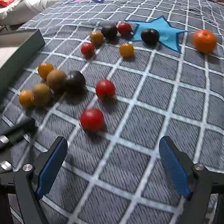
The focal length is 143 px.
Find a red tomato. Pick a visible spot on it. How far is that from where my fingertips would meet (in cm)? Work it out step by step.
Where the fingertips would meet: at (114, 140), depth ≈ 12.9 cm
Red tomato: at (91, 119), depth ≈ 12.3 cm
Ahead = object depth − fingertip depth = 12.3 − 12.9 = -0.6 cm
Right of the fingertips ≈ -1.9 cm
Down from the fingertips ≈ -2.0 cm
Total distance = √(ahead² + right² + down²) = √((-0.6)² + (-1.9)² + (-2.0)²) = 2.8 cm
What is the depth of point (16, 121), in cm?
14.9
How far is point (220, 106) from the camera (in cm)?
12.9
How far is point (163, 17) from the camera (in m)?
0.248
